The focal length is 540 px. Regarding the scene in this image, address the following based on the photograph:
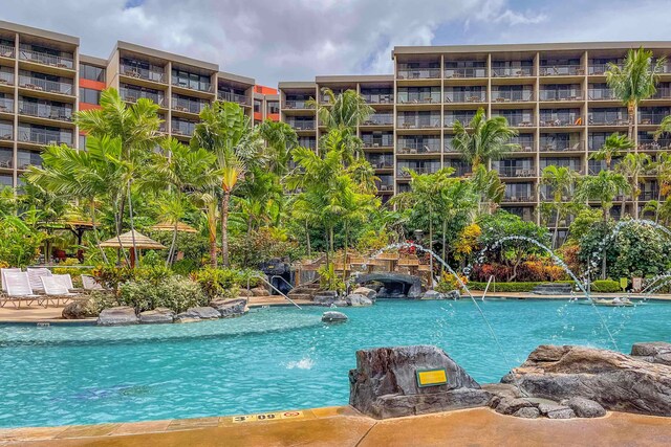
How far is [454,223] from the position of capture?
30.0 metres

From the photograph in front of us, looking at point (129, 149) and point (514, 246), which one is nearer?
point (129, 149)

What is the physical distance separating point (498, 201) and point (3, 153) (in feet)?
124

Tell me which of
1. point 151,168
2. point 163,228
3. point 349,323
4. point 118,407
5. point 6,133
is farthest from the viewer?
point 6,133

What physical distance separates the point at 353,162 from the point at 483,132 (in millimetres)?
11803

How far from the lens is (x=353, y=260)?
83.8 feet

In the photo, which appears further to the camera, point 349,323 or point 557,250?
point 557,250

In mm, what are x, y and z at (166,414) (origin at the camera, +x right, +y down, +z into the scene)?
(-2110, 2378, 6684)

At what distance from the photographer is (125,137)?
59.0 feet

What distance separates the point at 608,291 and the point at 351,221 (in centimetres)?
1358

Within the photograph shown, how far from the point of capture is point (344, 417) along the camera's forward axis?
183 inches

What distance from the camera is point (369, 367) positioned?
4.96 m

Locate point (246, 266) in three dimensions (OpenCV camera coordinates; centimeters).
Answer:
(-426, 207, 2577)

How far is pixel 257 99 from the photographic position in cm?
5509

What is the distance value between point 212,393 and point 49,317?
29.2ft

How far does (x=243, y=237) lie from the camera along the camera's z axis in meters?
26.8

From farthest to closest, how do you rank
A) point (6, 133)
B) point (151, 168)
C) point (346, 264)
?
1. point (6, 133)
2. point (346, 264)
3. point (151, 168)

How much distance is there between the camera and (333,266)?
2445 centimetres

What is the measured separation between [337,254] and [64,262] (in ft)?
46.8

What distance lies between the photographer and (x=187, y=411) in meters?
6.79

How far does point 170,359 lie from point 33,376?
226 cm

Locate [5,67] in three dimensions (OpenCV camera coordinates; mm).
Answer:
(-25077, -11881, 40781)
